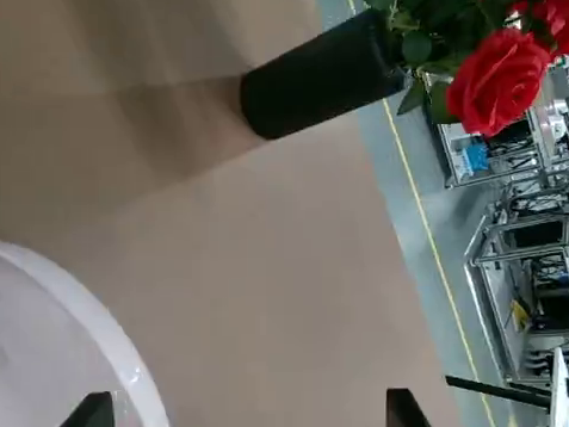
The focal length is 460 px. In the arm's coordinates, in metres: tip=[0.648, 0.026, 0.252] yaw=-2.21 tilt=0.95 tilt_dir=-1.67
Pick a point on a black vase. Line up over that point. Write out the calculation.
Black vase: at (321, 75)
Going straight down, the gripper lands at: (68, 389)
Error right in the image ≈ 0.243 m
Error up in the image ≈ 0.327 m
Image right, in the arm's axes = (cos(yaw), sin(yaw)) = (cos(-2.21), sin(-2.21)) = (-0.597, -0.803)
Image up, in the arm's axes = (-sin(yaw), cos(yaw)) = (0.803, -0.597)
Move = error right × image right + error up × image up = 0.243 × (-0.597, -0.803) + 0.327 × (0.803, -0.597) = (0.118, -0.390) m
Goal = tip + move = (0.648, 0.026) + (0.118, -0.390) = (0.766, -0.364) m
Distance to move = √(0.118² + (-0.390)²) = 0.407 m
Lined up before the move (within 0.02 m)? 0.407 ≥ 0.02, so no
